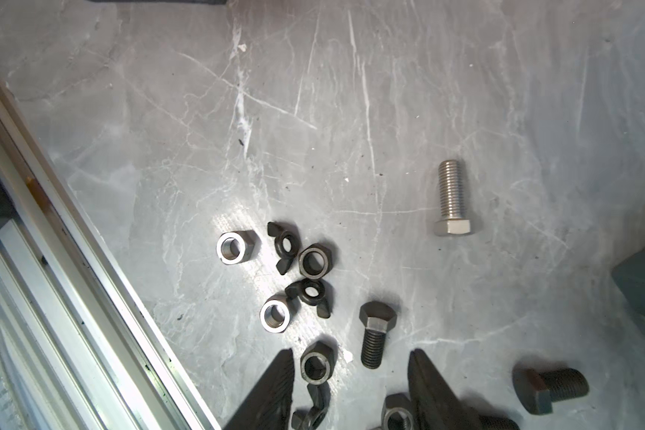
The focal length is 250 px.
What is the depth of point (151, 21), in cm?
22.1
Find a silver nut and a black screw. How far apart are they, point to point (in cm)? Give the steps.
Silver nut: pixel (235, 244), depth ≈ 20.8 cm
Black screw: pixel (560, 385), depth ≈ 16.6 cm
Difference in the image plane ≈ 24.8 cm
Depth difference = 20.8 - 16.6 = 4.2 cm
Total distance = √(difference in the image plane² + depth difference²) = √(24.8² + 4.2²) = 25.2 cm
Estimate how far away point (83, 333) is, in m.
0.228
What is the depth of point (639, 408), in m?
0.173
